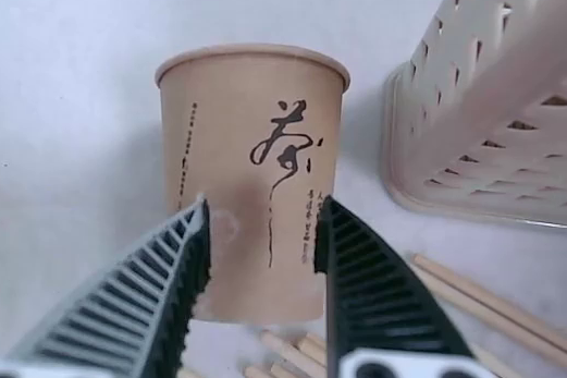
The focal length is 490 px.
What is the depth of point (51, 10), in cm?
25.4
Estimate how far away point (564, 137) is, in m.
0.122
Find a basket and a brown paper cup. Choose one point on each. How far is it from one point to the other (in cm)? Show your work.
Basket: at (483, 139), depth ≈ 13.6 cm
Brown paper cup: at (251, 111), depth ≈ 14.2 cm
Difference in the image plane ≈ 6.4 cm
Depth difference = 14.2 - 13.6 = 0.6 cm
Total distance = √(difference in the image plane² + depth difference²) = √(6.4² + 0.6²) = 6.4 cm
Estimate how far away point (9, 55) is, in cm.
24.7
